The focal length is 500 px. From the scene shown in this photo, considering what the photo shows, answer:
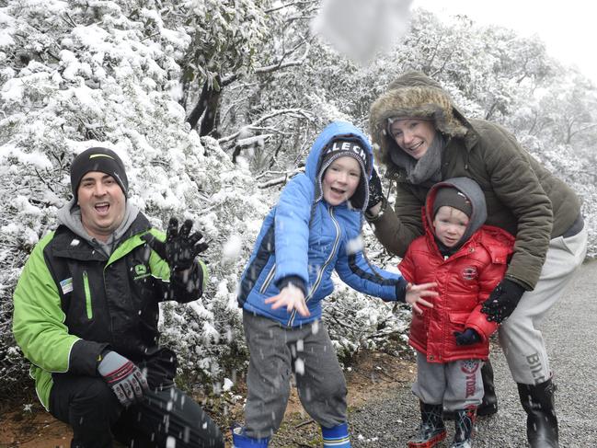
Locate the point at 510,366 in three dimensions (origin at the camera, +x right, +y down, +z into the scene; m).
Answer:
(1.20, 0.81, 2.83)

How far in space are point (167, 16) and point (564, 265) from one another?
4.40 meters

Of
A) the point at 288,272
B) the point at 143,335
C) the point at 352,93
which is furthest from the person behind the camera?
the point at 352,93

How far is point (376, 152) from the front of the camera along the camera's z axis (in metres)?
3.16

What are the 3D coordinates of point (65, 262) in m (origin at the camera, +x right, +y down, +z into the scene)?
(-1.08, 0.18, 2.33)

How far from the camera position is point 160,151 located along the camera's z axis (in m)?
3.58

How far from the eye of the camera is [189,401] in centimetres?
259

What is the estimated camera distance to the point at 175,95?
4688mm

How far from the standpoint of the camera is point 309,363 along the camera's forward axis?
262 centimetres

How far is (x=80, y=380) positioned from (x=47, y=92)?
1875 millimetres

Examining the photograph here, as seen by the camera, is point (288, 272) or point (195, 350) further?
point (195, 350)

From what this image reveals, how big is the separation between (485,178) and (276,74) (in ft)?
22.0

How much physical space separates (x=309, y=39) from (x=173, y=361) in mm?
7614

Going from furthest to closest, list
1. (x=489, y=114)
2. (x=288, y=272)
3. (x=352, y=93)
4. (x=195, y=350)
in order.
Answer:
(x=489, y=114)
(x=352, y=93)
(x=195, y=350)
(x=288, y=272)

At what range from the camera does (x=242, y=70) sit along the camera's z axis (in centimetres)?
625

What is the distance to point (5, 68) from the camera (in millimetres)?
3539

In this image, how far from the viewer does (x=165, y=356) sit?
8.66ft

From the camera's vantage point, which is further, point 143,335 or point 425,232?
point 425,232

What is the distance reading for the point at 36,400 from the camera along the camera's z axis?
3.43m

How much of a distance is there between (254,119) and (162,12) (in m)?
4.39

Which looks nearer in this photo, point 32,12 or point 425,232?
point 425,232

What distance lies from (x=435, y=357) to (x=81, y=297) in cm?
189

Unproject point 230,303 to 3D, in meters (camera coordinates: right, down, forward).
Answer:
(-0.49, 0.57, 3.64)
